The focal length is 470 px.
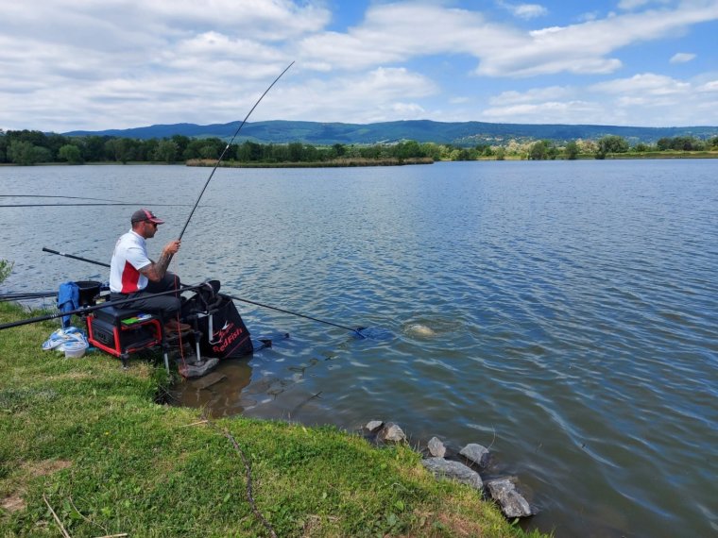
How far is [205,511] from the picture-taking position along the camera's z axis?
4.59 m

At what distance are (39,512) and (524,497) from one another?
552cm

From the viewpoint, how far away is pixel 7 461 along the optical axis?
524cm

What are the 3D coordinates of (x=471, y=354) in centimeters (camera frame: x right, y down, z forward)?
(253, 192, 1055)

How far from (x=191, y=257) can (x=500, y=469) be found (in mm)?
16394

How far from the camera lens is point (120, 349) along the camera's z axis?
333 inches

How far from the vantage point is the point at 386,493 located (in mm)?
5004

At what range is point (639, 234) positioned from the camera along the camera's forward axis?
22766 mm

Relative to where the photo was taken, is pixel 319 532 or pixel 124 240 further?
pixel 124 240

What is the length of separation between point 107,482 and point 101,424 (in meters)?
1.46

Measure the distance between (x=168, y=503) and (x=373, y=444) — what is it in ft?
10.8

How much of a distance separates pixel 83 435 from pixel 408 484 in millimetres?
4052

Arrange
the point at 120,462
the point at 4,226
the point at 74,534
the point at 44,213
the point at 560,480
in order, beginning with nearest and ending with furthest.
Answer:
the point at 74,534 < the point at 120,462 < the point at 560,480 < the point at 4,226 < the point at 44,213

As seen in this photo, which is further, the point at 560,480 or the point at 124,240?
the point at 124,240

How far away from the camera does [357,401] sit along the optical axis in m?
8.68

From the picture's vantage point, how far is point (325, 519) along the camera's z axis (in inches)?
179

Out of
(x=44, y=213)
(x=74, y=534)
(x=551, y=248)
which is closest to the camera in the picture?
(x=74, y=534)

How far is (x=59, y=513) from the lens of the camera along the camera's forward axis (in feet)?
14.7

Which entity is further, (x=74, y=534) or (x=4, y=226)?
(x=4, y=226)

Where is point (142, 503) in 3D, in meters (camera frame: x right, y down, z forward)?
(-2.14, 2.31, 4.64)

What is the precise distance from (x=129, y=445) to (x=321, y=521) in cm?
269

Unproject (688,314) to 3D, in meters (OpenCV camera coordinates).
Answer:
(8.59, 1.19, 12.27)

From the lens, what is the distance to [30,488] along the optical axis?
15.7ft
